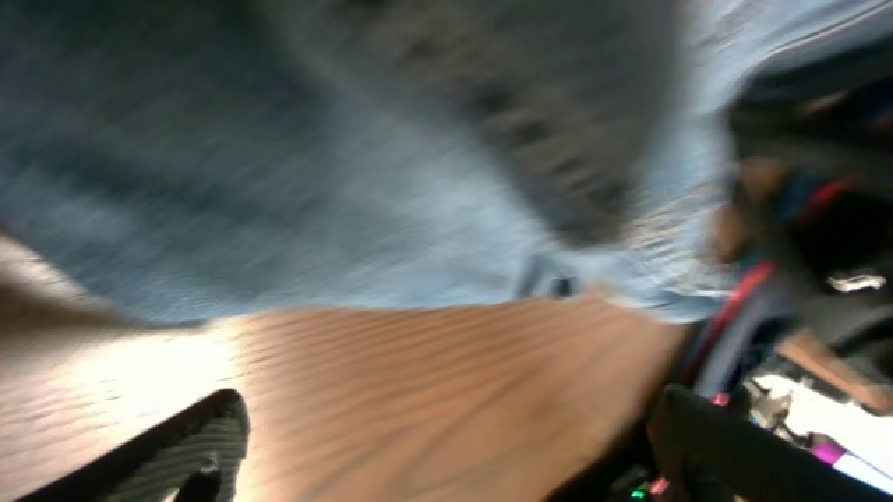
Which way is the denim at (274, 154), left or right of the gripper jaws?
A: right
B: left
Answer:
B
40 mm forward along the gripper axis — would that still leave it short of the denim at (274, 154)?
A: Yes
B: No
Answer:
B
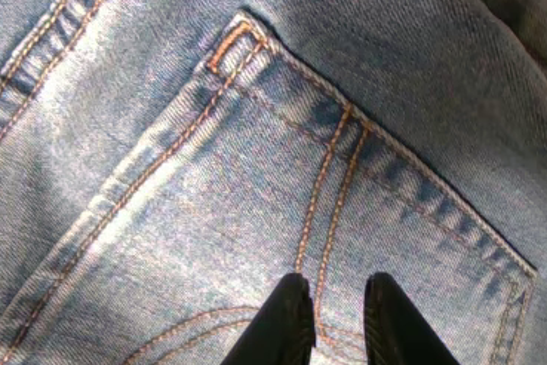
Which way is the stitched back pocket at (264, 187), left or right of the gripper jaws?
A: right
B: left
Answer:
B
39 mm forward along the gripper axis — would that still leave it short of the stitched back pocket at (264, 187)?
A: No
B: Yes
Answer:
A
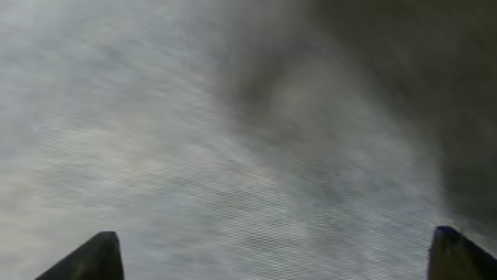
70 mm forward along the gripper axis — would that still leave it short of the denim at (251, 54)?
A: No
B: Yes
Answer:
A
